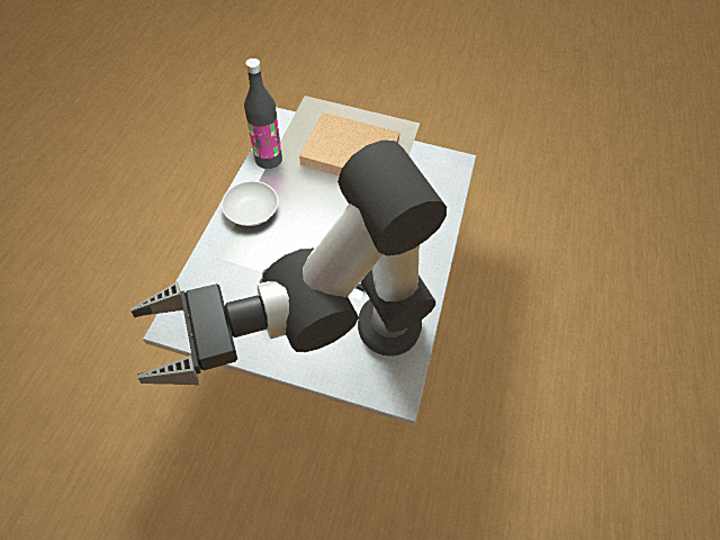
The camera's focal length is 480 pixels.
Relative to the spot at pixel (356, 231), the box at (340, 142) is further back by 0.68 m.
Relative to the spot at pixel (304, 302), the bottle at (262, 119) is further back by 0.50 m.
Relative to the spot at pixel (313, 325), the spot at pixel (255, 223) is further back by 0.51 m.
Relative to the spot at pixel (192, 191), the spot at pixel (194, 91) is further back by 0.33 m.
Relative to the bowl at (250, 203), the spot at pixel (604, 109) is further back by 1.27 m.
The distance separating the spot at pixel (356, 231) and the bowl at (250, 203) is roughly 0.67 m.
